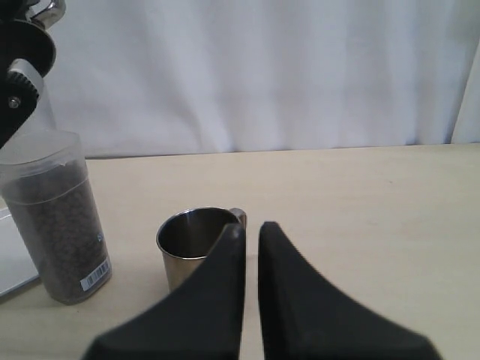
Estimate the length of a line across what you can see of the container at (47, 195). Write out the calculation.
Physical span ≈ 18.4 cm
Opposite edges: (32, 133), (74, 303)
Span in the image = √((74 − 32)² + (303 − 133)²) = 175 px
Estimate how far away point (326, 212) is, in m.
0.504
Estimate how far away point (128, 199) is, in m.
0.591
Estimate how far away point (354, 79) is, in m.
0.600
